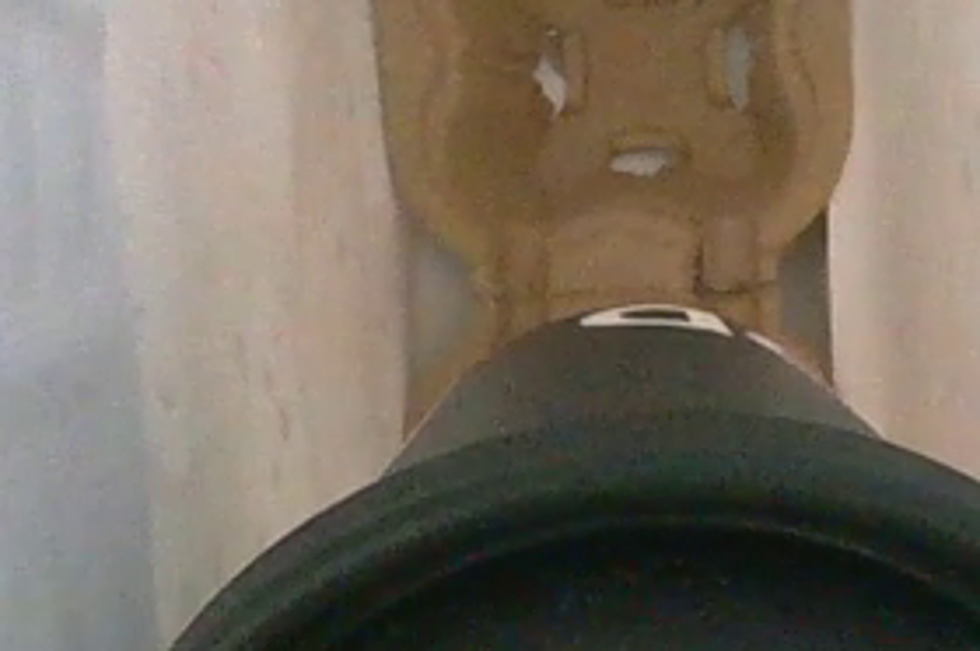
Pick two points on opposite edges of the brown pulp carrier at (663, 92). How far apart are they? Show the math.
Actual size ≈ 10.1 cm
Endpoints: (384, 116), (852, 77)
Size in pixels = √((852 - 384)² + (116 - 77)²) = 470 px
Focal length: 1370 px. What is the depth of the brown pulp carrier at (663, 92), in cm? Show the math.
Distance from the camera = focal length × actual size / size in pixels = 1370 × 10.1 / 470 = 29.4 cm
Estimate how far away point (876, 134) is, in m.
0.28
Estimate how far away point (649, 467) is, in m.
0.08
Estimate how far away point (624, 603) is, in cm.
8.2
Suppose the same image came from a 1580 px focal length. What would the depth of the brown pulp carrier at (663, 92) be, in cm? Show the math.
Distance from the camera = focal length × actual size / size in pixels = 1580 × 10.1 / 470 = 34.0 cm
